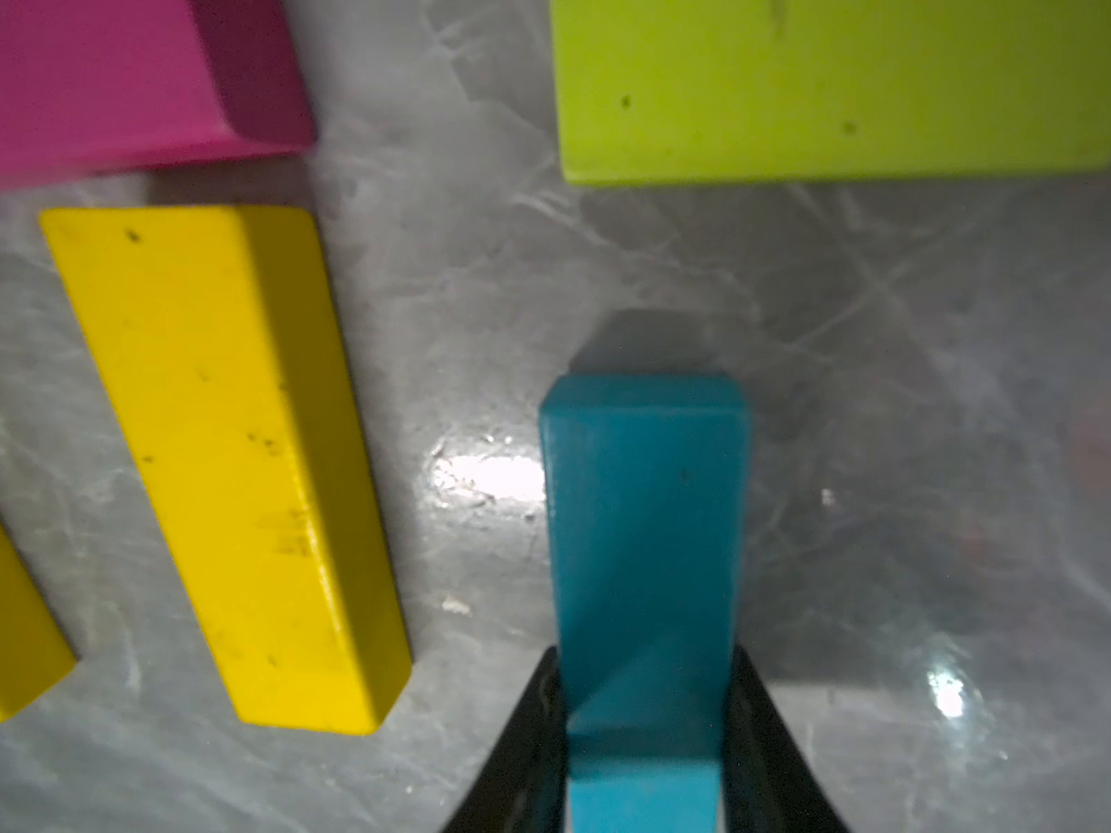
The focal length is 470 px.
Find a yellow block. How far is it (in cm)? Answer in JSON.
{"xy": [201, 299], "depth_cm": 6.6}
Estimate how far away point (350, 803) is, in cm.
12.4
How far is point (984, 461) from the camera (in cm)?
7.6
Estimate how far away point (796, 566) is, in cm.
8.6
